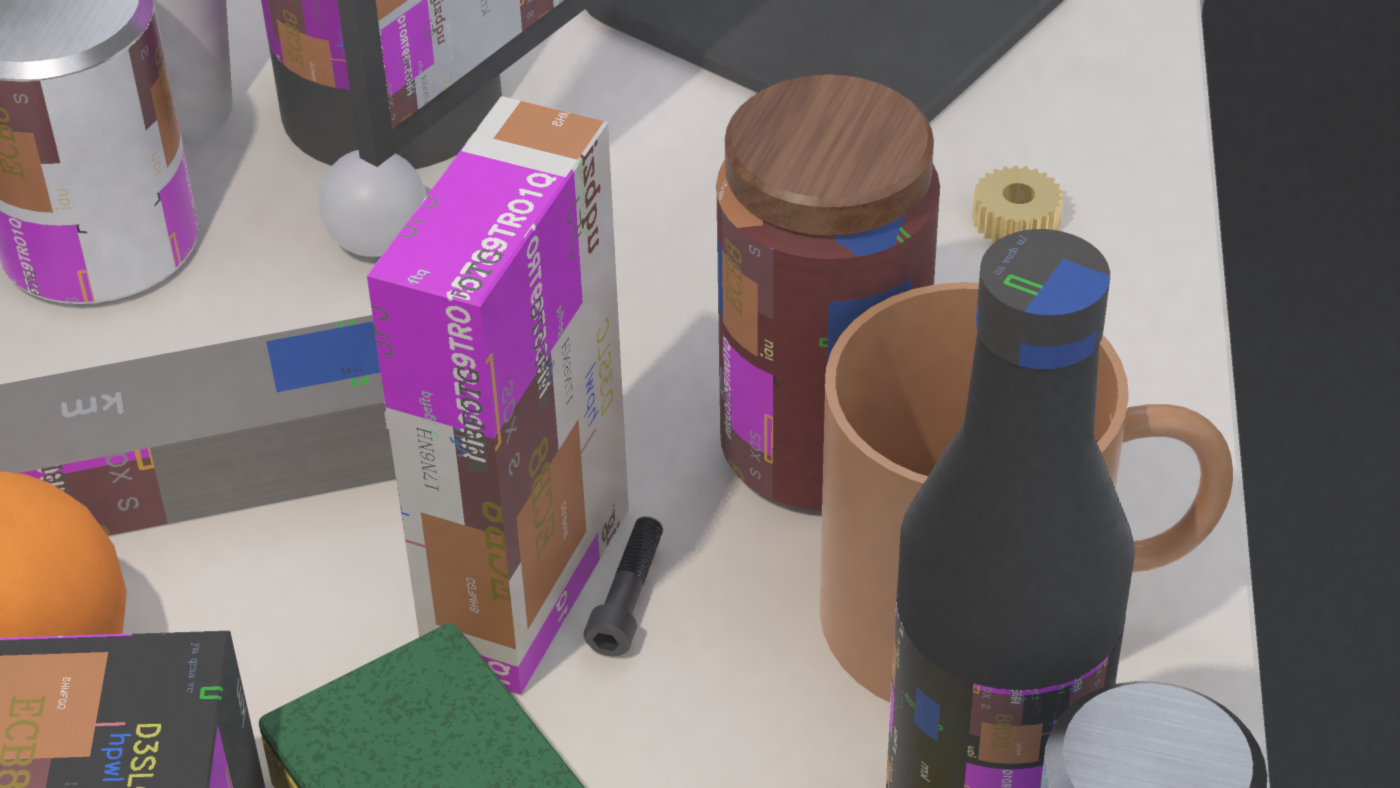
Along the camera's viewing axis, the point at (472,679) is 761 mm out.
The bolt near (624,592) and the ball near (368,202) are 196 mm apart.
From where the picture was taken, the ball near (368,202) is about 918 mm away.
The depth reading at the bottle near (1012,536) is 620 mm.
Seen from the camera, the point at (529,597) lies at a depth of 779 mm.
